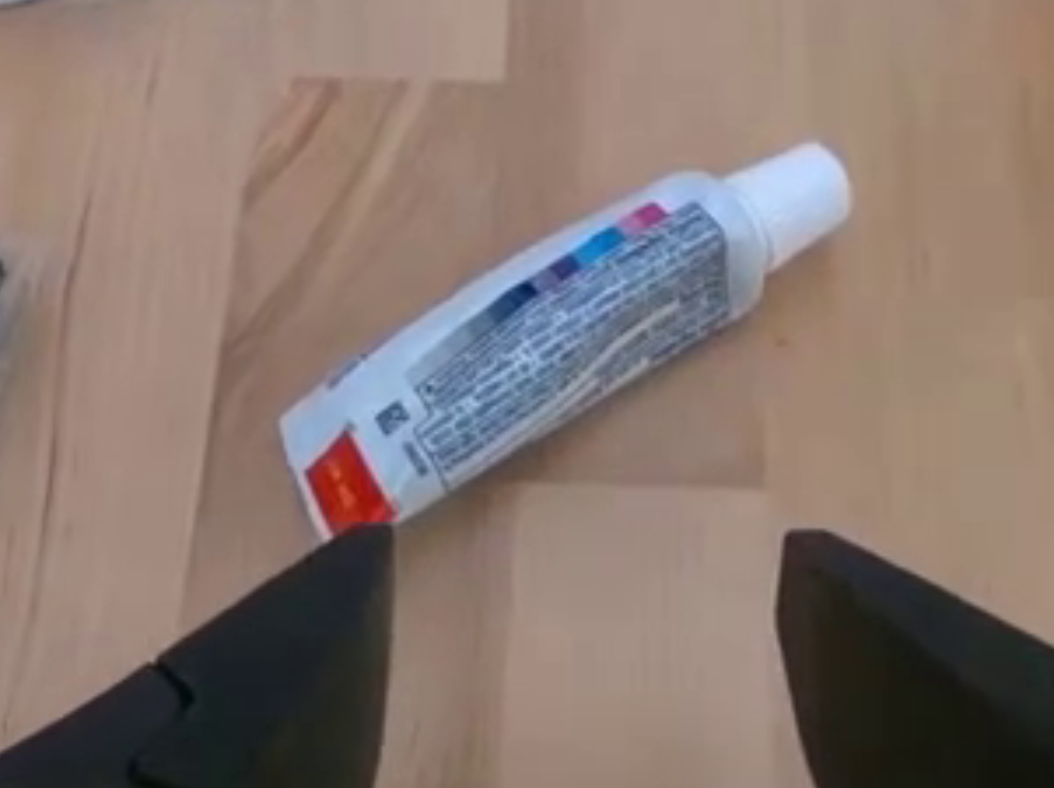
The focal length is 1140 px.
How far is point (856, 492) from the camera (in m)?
0.182
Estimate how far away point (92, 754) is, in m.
0.061
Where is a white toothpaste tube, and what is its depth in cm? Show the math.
Location: (639, 281)
Opposite edges: (300, 486), (836, 161)
Size in pixels = sqrt((836 - 300)^2 + (486 - 161)^2) = 627 px
True size: about 10.1 cm
Depth = focal length * true size / size in pixels = 1140 * 10.1 / 627 = 18.4 cm
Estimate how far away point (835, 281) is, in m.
0.197
